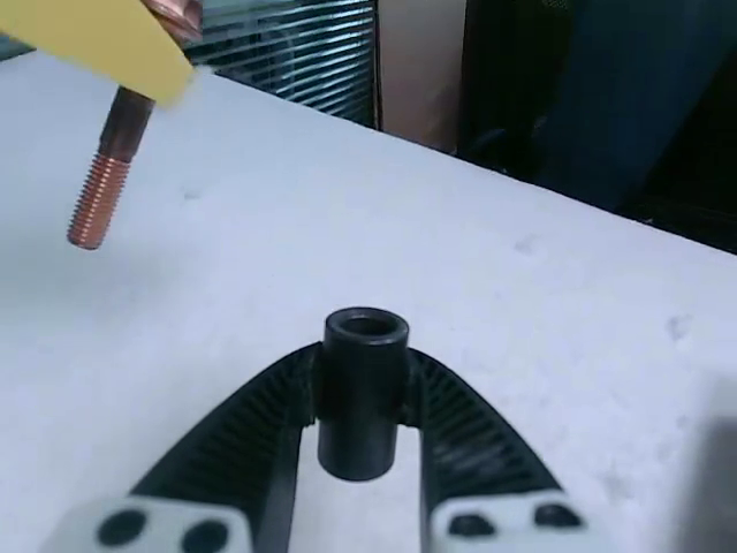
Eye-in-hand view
Question: Measure the width of the black sleeve at pixel (365,403) from the image. [centimetres] Answer in a sentence.
Answer: That'd be about 2.2 cm.

Question: What is the depth value of the black sleeve at pixel (365,403), in centimetres? Tell me briefly.
Answer: 11.7 cm, roughly.

Question: What is the true length of the black sleeve at pixel (365,403), not its size in pixels, in centimetres? Tell me briefly.
Answer: Somewhere around 4.1 cm.

